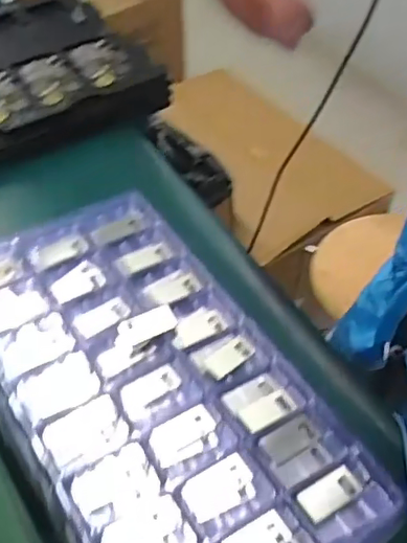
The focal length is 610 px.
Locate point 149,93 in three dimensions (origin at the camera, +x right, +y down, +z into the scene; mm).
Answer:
(-81, -261, 930)

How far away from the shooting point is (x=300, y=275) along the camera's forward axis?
1373mm

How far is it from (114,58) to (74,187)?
0.253m

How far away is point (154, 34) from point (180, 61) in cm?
14.9

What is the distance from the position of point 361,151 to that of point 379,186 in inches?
18.05

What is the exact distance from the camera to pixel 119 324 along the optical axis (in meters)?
0.511

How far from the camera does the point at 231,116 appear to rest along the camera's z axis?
147.8 centimetres

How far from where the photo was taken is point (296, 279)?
1.383 meters

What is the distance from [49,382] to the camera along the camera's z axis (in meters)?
0.477

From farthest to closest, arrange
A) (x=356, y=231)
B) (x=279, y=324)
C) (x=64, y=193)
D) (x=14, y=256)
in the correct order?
(x=356, y=231), (x=64, y=193), (x=279, y=324), (x=14, y=256)

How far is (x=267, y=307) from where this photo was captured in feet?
2.249

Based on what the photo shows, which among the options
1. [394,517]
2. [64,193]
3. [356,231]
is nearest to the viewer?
[394,517]

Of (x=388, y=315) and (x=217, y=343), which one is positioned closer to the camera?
(x=217, y=343)

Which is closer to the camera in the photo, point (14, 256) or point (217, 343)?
point (217, 343)

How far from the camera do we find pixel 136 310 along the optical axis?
1.736 feet

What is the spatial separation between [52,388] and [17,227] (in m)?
0.420

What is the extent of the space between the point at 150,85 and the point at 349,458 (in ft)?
2.177

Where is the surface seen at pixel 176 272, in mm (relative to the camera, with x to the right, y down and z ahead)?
(-25, 1, 563)

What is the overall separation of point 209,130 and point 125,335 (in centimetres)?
100.8

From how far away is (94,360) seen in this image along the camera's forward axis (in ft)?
1.633

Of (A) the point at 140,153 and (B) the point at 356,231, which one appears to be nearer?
(A) the point at 140,153

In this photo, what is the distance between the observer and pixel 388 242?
3.742 ft

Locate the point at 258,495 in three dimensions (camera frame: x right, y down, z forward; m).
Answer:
(0.039, 0.156, 0.418)
